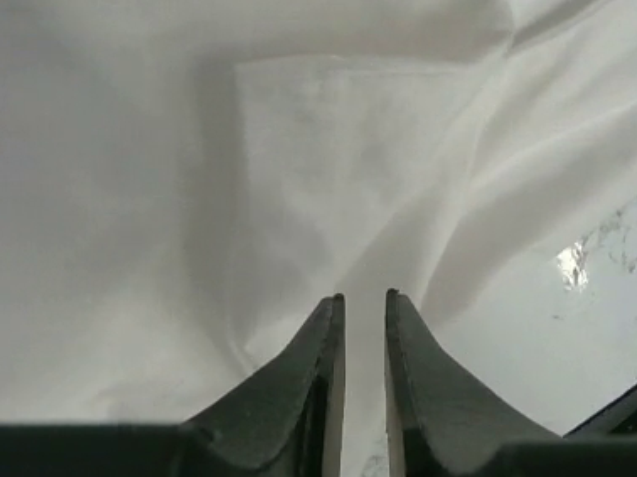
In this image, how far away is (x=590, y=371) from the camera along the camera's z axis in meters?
0.28

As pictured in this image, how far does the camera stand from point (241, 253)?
0.18 metres

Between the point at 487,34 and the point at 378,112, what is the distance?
1.45 inches

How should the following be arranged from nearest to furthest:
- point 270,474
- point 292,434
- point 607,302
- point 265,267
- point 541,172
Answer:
point 270,474 < point 292,434 < point 265,267 < point 541,172 < point 607,302

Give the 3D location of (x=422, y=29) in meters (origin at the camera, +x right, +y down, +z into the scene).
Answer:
(0.026, -0.053, 0.166)

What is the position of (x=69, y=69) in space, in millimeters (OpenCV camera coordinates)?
(-56, -38, 152)

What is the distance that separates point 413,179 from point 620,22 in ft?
0.25

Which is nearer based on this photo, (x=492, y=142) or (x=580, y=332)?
(x=492, y=142)

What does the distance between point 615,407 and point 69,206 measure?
0.26 meters

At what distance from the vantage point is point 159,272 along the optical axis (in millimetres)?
188

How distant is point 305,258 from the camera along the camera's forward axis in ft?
0.59

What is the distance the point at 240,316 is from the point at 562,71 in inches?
4.49

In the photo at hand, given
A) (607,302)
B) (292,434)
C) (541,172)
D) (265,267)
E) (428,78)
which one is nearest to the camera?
(292,434)

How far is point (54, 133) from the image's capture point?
15.9 centimetres

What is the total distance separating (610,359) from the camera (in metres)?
0.28

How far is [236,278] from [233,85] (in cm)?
5.3

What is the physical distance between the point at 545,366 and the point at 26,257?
200mm

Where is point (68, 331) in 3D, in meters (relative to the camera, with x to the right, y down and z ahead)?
(-0.070, 0.026, 0.191)

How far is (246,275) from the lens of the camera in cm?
18.2

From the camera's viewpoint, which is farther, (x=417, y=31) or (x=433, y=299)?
(x=433, y=299)

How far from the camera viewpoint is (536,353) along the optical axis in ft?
0.86

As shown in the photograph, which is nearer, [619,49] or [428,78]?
[428,78]

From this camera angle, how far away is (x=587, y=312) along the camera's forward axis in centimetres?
25.9
